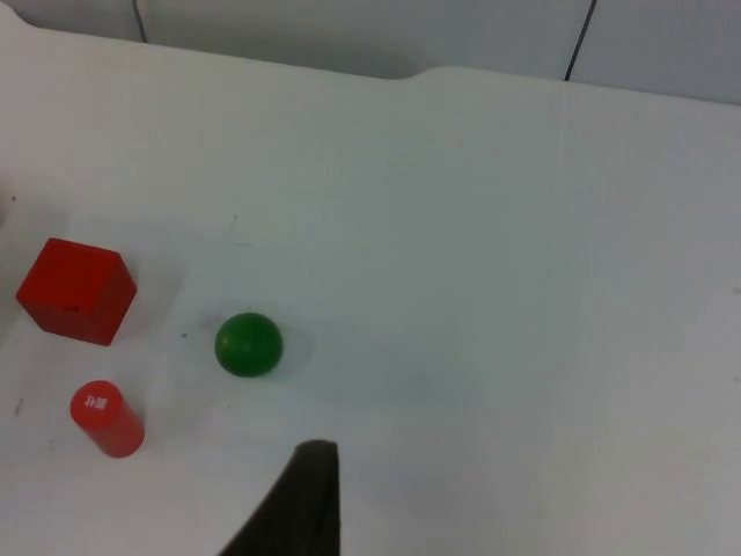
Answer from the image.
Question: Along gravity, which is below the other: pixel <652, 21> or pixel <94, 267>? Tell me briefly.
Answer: It's pixel <94, 267>.

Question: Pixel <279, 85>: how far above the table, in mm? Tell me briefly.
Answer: Its height is 0 mm.

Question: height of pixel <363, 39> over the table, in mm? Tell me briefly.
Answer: It's 17 mm up.

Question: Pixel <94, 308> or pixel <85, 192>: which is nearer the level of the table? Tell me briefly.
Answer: It's pixel <85, 192>.

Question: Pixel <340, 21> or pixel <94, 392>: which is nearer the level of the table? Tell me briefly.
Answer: It's pixel <340, 21>.

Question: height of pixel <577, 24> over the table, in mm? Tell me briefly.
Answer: It's 61 mm up.

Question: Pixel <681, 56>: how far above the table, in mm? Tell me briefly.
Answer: Its height is 43 mm.

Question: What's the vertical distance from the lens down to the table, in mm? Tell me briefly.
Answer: The camera is at 441 mm.

